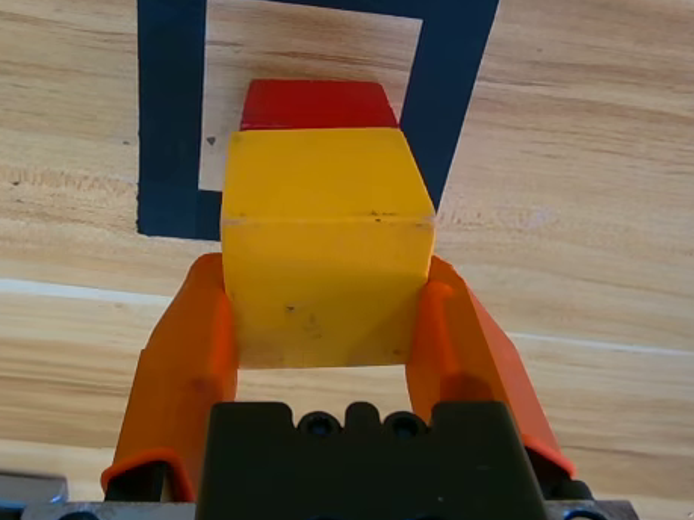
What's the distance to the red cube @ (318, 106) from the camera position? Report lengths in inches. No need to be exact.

Approximately 6in.

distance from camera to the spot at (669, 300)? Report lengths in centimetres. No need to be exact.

Its depth is about 23cm.

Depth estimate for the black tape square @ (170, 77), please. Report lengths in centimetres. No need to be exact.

17cm or so.

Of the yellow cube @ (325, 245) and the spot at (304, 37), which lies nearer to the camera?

The yellow cube @ (325, 245) is the nearer one.

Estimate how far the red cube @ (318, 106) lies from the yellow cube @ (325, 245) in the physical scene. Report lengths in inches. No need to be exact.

roughly 2in

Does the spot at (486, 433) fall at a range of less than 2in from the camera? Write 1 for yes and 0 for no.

0

